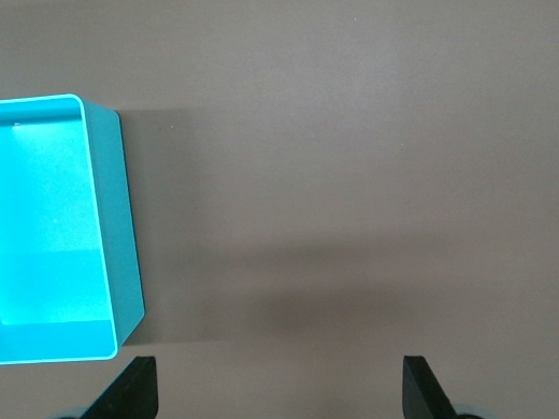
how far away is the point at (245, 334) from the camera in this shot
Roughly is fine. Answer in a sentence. It's about 61cm away.
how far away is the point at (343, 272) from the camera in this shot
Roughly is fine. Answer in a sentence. It's about 58cm away.
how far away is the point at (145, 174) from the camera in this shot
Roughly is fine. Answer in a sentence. It's about 59cm away.
